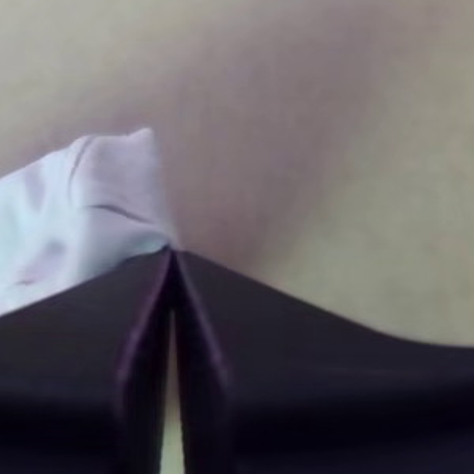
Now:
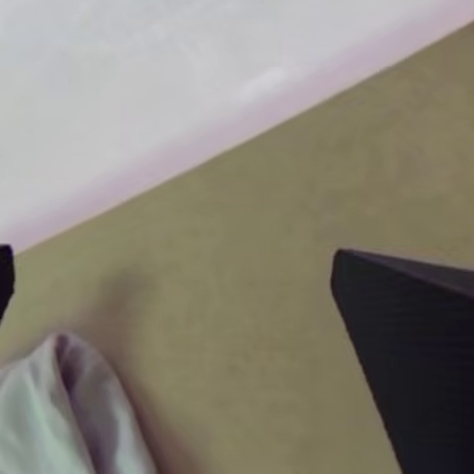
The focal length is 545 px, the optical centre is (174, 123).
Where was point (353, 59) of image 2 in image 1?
out of view
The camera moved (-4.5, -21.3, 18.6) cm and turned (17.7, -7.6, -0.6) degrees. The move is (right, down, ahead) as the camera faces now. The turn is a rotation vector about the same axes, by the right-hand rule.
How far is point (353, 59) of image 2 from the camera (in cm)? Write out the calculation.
Match in image 1: out of view, so can't triangulate
Depth by eye ≈ 25.6 cm
